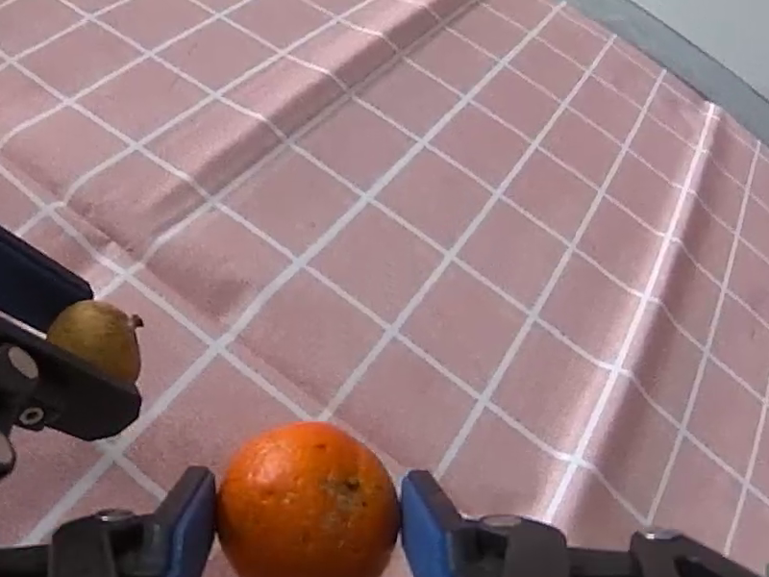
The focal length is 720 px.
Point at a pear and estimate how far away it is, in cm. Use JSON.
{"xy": [88, 329], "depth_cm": 16.8}
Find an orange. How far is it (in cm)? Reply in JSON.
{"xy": [308, 515], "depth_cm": 12.8}
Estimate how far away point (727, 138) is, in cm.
38.0
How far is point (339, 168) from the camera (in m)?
0.282
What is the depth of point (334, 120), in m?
0.298
